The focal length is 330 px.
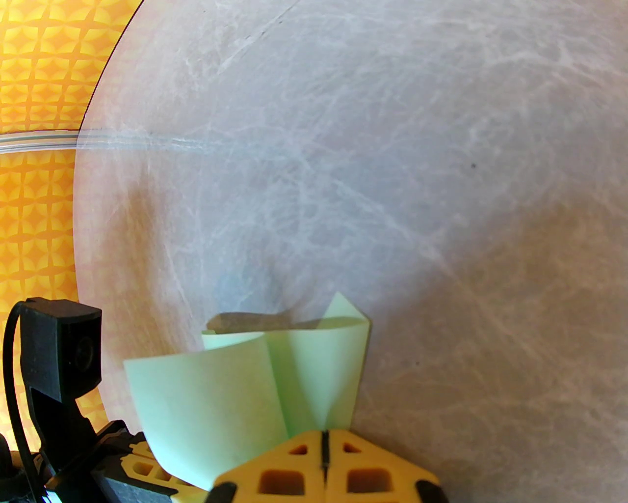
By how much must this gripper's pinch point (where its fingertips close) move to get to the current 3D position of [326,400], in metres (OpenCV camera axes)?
(0.000, -0.012, -0.001)

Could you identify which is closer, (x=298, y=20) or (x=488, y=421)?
(x=488, y=421)

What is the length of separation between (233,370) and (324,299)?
0.109 ft

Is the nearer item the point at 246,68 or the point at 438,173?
the point at 438,173

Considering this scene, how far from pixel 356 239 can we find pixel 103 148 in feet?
1.076

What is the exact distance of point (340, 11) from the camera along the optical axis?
0.237ft

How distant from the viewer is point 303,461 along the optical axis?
0.229ft

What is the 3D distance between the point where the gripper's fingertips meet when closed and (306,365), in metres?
0.022

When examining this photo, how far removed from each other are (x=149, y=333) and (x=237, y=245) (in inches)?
4.92

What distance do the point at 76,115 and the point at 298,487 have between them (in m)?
0.711

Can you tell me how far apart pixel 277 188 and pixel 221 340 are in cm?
6.3

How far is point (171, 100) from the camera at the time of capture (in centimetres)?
14.5

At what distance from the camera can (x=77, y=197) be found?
42.4cm

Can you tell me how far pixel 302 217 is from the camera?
0.090 metres

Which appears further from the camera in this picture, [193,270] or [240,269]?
[193,270]

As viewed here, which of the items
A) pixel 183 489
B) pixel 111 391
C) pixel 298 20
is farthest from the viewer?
pixel 111 391

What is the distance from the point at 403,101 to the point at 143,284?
0.186 m

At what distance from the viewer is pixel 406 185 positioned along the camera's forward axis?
6.9cm

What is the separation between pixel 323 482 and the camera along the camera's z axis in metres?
0.062

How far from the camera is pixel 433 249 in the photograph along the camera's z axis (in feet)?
0.219

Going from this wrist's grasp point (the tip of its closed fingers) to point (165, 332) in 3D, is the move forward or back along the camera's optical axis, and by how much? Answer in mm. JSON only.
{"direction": "forward", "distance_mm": 80}

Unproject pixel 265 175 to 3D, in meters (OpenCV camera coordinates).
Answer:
(-0.017, -0.030, 0.099)

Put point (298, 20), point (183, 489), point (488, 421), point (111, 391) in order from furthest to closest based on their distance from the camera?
1. point (111, 391)
2. point (183, 489)
3. point (298, 20)
4. point (488, 421)

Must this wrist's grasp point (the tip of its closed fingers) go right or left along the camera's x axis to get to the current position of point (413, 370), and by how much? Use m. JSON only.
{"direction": "right", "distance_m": 0.020}

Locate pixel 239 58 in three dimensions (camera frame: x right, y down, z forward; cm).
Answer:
(-3.1, -8.2, 10.4)

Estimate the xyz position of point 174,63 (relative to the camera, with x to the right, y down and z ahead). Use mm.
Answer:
(-83, -118, 144)

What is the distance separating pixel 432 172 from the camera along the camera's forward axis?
0.212 ft
